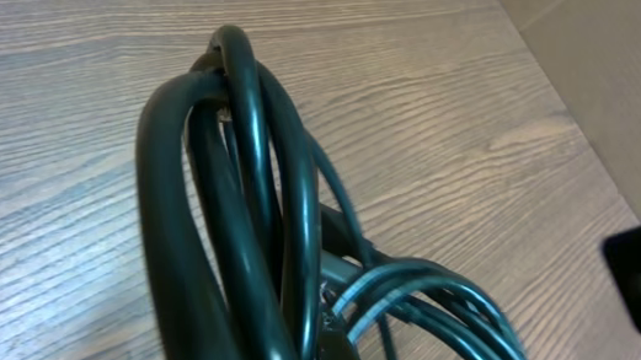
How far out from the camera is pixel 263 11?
424 millimetres

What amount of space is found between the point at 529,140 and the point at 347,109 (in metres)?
0.31

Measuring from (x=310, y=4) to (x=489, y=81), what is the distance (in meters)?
0.29

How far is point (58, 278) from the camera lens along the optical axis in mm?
249

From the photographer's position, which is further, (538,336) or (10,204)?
(538,336)

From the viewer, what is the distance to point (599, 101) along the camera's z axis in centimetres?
63.7

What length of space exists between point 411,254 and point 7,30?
15.41 inches

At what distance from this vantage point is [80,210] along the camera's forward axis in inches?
10.62

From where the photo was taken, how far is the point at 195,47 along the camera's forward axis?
36.5 centimetres

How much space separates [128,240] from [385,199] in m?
0.24

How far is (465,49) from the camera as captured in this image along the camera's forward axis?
1.938 ft

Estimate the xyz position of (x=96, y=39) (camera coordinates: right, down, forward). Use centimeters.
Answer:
(-18.5, -11.6, 32.1)

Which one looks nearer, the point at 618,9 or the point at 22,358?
the point at 22,358

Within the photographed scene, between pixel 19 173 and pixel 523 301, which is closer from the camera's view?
pixel 19 173

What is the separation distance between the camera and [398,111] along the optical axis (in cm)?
46.9

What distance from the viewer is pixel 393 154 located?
43.9 cm

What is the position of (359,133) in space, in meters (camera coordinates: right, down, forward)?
(0.041, -0.049, 0.426)

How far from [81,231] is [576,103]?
72.0cm

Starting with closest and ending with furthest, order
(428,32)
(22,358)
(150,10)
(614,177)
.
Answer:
(22,358) → (150,10) → (428,32) → (614,177)

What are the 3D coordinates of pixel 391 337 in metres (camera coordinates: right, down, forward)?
(0.062, 0.138, 0.353)

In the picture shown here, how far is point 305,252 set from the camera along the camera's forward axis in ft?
0.26

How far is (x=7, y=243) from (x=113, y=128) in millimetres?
107

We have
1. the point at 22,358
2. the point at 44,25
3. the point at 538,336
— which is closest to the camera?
the point at 22,358
